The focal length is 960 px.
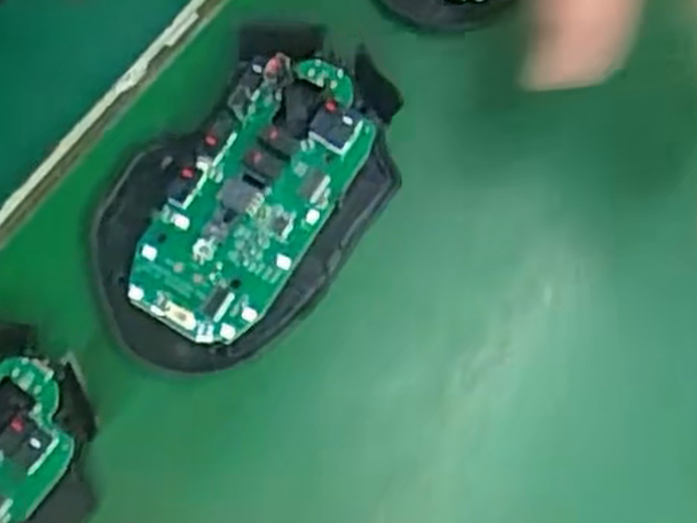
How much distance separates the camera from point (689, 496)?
0.295 metres

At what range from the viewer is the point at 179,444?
0.293 m

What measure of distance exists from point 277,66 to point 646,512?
17.9 centimetres

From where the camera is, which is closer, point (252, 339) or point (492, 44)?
point (252, 339)

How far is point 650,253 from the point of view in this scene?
12.37 inches

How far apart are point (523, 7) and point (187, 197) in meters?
0.130

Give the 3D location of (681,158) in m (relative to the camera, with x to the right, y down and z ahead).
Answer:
(0.108, -0.034, 0.315)

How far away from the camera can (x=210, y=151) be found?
1.001ft

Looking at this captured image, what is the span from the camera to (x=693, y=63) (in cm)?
31.6

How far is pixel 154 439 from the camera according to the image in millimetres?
291

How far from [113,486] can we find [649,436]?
166 millimetres

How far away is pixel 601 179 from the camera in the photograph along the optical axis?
0.321m

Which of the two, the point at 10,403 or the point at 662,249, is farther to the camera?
the point at 662,249

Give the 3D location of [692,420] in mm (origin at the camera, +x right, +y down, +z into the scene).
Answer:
(107, 49, 301)

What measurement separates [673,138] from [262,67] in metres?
0.136

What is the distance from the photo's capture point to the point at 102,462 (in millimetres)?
287

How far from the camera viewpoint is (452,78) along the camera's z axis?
0.329 m

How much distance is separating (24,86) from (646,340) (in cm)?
22.3

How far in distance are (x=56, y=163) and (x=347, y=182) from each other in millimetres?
98

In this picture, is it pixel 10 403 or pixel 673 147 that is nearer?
pixel 10 403

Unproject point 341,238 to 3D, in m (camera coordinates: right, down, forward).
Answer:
(-0.002, -0.007, 0.307)
